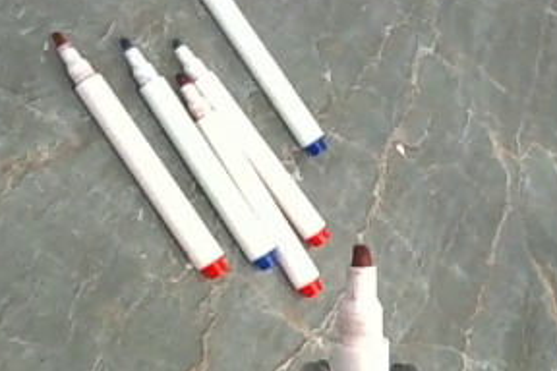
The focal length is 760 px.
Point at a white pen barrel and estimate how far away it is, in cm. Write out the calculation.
Position in the image: (252, 234)
Opposite edges: (149, 82), (265, 255)
Size in the image = √((265 − 149)² + (255 − 82)²) = 208 px
True size ≈ 6.7 cm
Distance = focal length × true size ÷ size in the image = 760 × 6.7 ÷ 208 = 24.5 cm
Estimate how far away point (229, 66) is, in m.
0.274
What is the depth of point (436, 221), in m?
0.333
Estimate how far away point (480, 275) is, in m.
0.346
